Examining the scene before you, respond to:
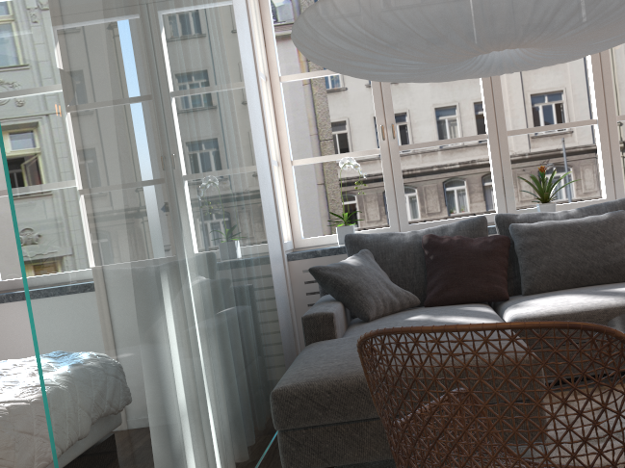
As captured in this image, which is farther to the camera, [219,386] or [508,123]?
[508,123]

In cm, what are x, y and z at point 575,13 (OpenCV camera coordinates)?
(79, -66, 255)

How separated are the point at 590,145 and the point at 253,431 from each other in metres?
55.7

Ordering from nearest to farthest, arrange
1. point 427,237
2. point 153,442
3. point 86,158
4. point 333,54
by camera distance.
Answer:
point 86,158
point 153,442
point 333,54
point 427,237

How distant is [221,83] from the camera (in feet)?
12.9

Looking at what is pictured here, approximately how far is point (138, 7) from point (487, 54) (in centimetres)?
124

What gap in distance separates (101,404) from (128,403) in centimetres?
18

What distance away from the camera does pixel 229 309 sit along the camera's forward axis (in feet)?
11.2

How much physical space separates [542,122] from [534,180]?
5438 centimetres

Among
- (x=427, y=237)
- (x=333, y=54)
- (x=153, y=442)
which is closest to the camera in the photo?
(x=153, y=442)

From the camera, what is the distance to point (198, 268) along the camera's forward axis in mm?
3038

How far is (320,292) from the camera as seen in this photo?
194 inches

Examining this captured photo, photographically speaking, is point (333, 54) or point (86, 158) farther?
point (333, 54)

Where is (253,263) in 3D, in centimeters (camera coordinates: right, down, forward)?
(-28, 14, 408)

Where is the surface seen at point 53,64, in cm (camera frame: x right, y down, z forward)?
(-58, -38, 201)

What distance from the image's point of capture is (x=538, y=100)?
187 ft

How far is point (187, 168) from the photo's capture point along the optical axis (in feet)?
10.1

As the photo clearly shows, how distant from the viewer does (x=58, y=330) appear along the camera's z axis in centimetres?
181

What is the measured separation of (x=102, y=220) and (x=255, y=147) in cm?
249

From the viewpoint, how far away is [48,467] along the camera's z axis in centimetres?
324

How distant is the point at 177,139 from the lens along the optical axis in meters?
3.01

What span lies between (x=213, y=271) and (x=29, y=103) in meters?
1.47

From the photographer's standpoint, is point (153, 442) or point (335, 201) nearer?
point (153, 442)
